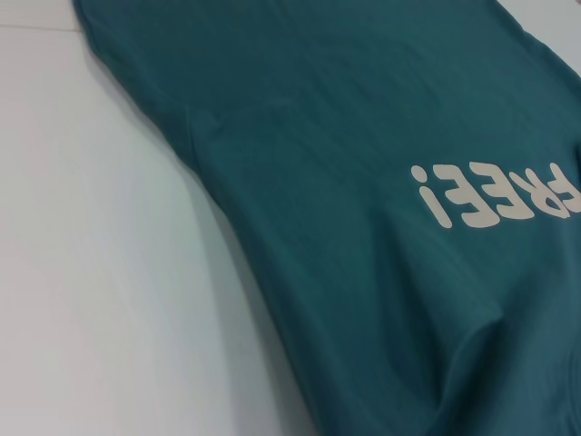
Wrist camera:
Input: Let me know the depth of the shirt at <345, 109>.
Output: 40.7 centimeters
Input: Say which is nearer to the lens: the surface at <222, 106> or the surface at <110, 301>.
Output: The surface at <110, 301>
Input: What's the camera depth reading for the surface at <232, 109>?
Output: 35.4 centimeters
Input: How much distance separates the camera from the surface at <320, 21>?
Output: 49.1 centimeters
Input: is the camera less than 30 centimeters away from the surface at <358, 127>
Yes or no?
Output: No
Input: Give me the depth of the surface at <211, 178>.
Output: 30.3 centimeters
